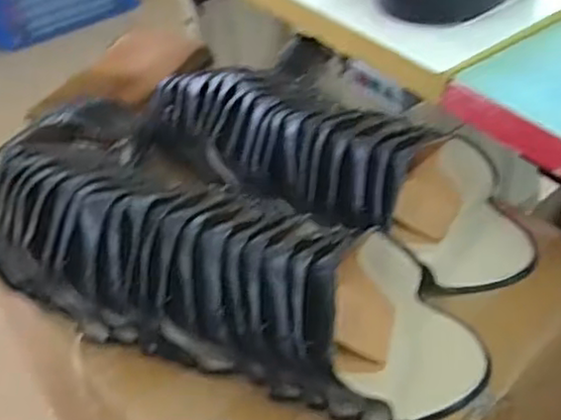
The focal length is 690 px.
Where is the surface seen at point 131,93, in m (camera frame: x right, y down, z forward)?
(-0.286, -0.227, 1.348)

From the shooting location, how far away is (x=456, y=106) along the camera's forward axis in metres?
0.82

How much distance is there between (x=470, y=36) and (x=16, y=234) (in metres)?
0.61

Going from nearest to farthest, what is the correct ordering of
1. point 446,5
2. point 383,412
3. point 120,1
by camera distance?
point 383,412, point 446,5, point 120,1

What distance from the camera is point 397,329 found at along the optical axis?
0.71 metres

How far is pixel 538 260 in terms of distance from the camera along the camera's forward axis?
2.556 feet

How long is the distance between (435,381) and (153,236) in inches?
12.30

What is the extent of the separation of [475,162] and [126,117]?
0.45m

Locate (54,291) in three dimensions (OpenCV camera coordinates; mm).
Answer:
(-228, 81, 734)

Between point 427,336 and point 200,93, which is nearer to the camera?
point 427,336

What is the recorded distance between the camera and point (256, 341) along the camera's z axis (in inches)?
25.58

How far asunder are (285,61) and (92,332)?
2.239ft

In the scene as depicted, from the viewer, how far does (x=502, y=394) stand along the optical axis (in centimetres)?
67.3

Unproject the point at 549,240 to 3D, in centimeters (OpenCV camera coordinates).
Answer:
(31.1, 3.5, 78.4)

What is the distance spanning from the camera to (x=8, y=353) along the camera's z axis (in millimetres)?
1433

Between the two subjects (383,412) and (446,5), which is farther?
(446,5)

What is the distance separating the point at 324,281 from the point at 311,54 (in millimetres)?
697

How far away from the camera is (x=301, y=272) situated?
2.142ft

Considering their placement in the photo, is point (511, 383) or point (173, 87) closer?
point (511, 383)

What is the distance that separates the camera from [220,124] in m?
0.90

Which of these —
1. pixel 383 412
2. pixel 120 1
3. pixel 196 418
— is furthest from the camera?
pixel 120 1

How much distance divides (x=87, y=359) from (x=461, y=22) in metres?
0.63

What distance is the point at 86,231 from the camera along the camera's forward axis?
0.72 m
